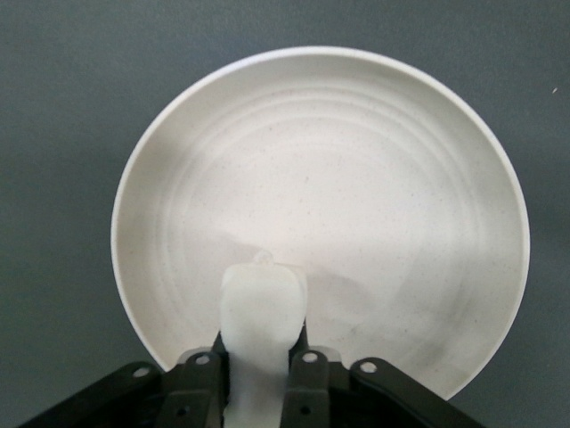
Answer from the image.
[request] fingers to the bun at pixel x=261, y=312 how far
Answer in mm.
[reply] 45 millimeters.
